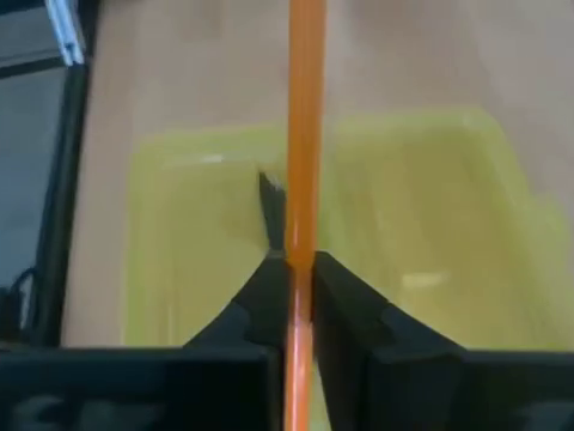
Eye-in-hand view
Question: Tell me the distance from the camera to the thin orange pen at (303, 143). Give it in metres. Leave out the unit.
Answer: 0.086

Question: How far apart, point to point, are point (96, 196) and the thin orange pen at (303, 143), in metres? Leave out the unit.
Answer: 0.292

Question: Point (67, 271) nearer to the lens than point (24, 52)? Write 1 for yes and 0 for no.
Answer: 1

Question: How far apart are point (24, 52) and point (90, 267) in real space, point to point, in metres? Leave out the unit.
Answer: 1.584

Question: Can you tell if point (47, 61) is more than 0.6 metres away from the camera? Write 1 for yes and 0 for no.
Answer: 1

